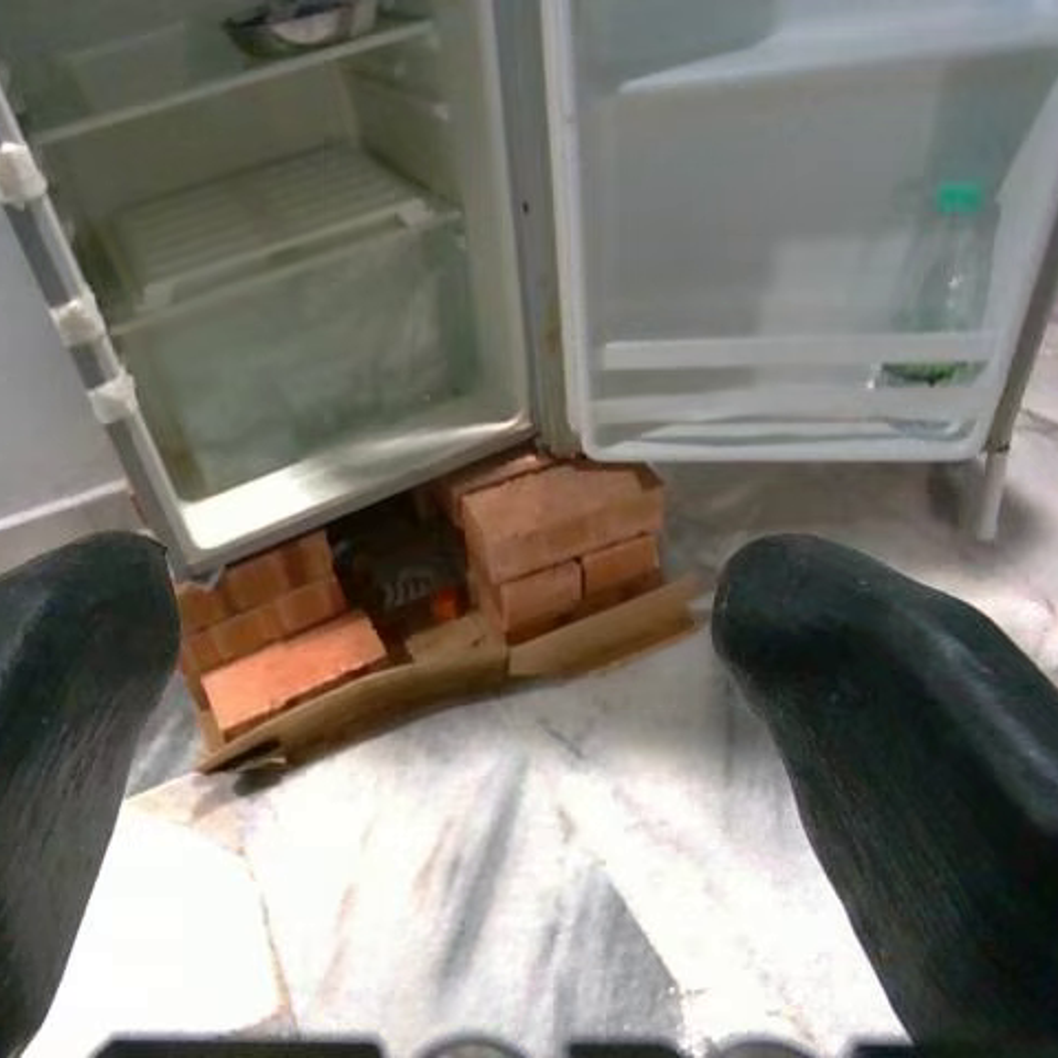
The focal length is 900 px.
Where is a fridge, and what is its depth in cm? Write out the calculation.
Position in the image: (602, 230)
Edges: (40, 288), (1054, 288)
Apparent size = 1054 - 40 = 1014 px
Actual size: about 84.3 cm
Depth = focal length * actual size / apparent size = 900 * 84.3 / 1014 = 74.8 cm
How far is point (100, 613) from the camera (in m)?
0.079
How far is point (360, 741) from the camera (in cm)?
100.4
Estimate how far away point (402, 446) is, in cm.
100.0
